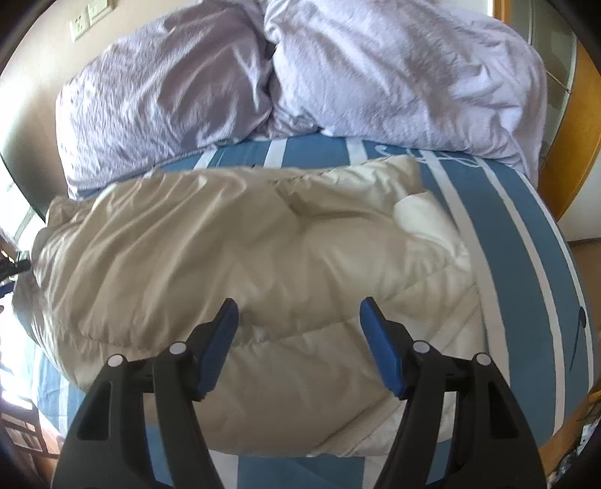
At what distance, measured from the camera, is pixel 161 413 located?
41mm

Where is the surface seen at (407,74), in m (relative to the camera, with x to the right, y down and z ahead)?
(0.158, -0.247, 0.240)

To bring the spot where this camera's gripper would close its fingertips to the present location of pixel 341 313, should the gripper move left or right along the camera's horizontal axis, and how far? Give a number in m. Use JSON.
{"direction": "right", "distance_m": 0.024}

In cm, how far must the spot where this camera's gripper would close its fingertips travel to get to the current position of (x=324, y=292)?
1.6

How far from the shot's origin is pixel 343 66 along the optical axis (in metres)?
0.253

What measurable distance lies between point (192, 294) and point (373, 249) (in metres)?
0.116

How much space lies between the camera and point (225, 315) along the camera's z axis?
99 mm

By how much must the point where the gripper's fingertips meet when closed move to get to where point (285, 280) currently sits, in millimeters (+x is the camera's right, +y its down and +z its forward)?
(-10, -15, 5)

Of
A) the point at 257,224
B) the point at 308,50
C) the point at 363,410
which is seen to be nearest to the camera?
the point at 363,410

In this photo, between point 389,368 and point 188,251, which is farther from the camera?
point 188,251

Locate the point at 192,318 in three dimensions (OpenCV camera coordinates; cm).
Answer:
(-6.2, 4.3, 11.8)

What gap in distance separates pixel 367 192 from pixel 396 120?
0.739 feet

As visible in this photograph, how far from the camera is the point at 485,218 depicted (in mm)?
249

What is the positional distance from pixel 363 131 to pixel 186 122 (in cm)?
29.9

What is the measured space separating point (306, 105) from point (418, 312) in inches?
12.93

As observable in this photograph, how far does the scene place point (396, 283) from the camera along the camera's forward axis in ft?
0.444

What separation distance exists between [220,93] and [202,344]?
37.8 cm

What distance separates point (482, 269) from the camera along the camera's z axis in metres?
0.209

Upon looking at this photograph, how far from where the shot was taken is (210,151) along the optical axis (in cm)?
38.4

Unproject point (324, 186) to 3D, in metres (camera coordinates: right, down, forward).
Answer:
(0.020, -0.045, 0.177)

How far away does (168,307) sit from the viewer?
0.112 m

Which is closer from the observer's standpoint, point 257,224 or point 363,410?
point 363,410

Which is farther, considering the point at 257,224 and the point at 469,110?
the point at 469,110

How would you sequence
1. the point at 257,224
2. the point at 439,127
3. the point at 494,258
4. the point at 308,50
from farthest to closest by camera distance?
the point at 439,127, the point at 308,50, the point at 494,258, the point at 257,224

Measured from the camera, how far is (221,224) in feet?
0.462

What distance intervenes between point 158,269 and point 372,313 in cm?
12.3

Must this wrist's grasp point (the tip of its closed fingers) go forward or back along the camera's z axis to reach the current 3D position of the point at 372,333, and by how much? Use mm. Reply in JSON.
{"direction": "back", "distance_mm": 33}
